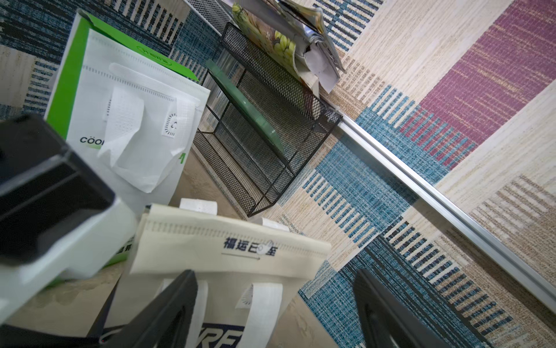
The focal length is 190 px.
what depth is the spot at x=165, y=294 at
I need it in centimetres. I'd estimate 7.7 cm.
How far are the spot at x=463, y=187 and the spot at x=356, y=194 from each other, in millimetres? approx 203 mm
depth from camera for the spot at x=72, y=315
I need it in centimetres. It's 23.3 cm away.
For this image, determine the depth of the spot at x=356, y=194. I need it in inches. Maybe 19.3 in.
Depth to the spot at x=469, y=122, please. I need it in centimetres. The camera is 38.6 cm from the spot at x=469, y=122.
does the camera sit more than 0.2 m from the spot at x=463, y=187 Yep.
